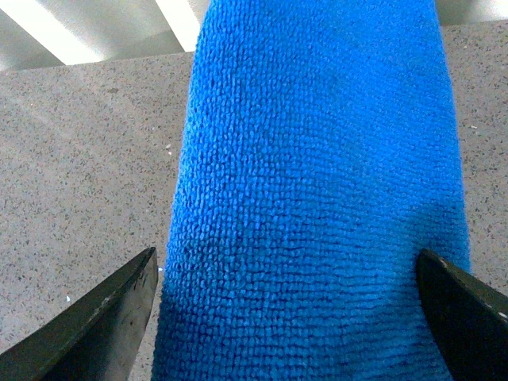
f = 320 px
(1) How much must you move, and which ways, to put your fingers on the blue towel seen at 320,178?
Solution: Right by 10 mm, up by 29 mm and forward by 2 mm.
